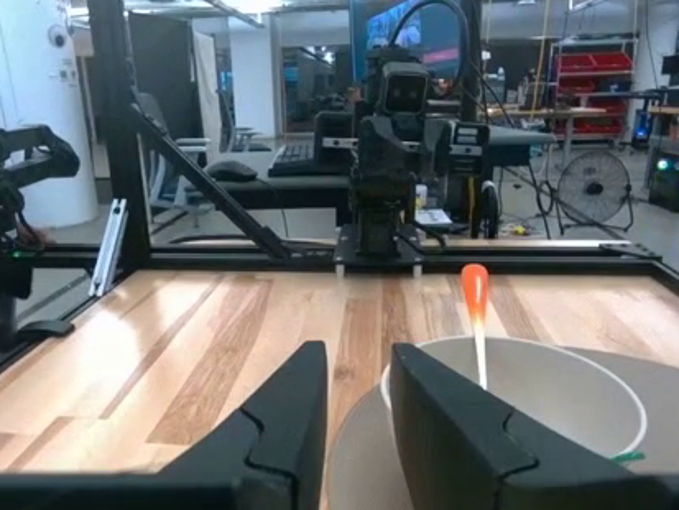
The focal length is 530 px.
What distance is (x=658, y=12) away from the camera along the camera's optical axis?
4.730 metres

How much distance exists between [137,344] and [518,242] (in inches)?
22.92

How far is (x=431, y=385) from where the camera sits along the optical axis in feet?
0.279

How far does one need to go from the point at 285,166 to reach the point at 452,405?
1117mm

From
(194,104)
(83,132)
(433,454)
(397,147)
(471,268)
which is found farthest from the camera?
(83,132)

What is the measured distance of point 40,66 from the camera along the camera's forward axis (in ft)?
11.900

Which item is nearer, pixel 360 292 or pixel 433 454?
pixel 433 454

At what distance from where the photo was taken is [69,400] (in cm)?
44.4

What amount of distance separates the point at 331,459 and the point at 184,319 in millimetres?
298

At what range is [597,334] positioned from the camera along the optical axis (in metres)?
0.559

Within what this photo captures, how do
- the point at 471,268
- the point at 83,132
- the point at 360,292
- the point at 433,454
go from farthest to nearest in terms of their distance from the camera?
1. the point at 83,132
2. the point at 360,292
3. the point at 471,268
4. the point at 433,454

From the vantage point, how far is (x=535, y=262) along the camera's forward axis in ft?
2.455

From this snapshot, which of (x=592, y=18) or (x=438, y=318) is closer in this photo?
(x=438, y=318)

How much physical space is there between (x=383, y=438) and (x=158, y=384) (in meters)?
0.211

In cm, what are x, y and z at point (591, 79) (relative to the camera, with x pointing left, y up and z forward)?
(-217.5, 151.5, 482.0)

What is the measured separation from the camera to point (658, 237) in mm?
3636

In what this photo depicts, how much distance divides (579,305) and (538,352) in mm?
294

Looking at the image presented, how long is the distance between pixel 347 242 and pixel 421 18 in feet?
1.796

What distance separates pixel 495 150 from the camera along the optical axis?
1.137m

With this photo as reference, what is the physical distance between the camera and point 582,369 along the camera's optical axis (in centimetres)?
35.1

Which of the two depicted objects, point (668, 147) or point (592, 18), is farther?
point (592, 18)

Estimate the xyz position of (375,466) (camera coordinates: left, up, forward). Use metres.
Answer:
(-0.024, -0.144, 0.365)

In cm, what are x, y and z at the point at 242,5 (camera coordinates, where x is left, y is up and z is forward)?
(78.9, 201.6, 437.3)
